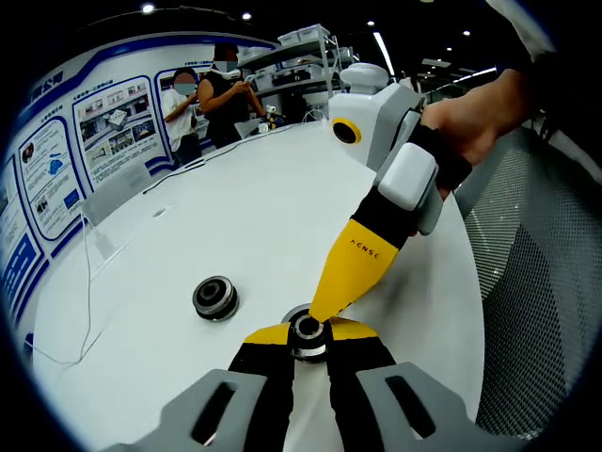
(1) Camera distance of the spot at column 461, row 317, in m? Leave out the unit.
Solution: 0.112
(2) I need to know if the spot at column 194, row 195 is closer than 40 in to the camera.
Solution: Yes
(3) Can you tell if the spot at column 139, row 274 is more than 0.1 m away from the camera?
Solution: Yes
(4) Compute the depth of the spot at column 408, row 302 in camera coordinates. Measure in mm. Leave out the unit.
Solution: 139
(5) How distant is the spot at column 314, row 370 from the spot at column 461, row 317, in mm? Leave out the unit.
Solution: 120
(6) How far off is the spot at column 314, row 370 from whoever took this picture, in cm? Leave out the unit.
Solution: 11.0
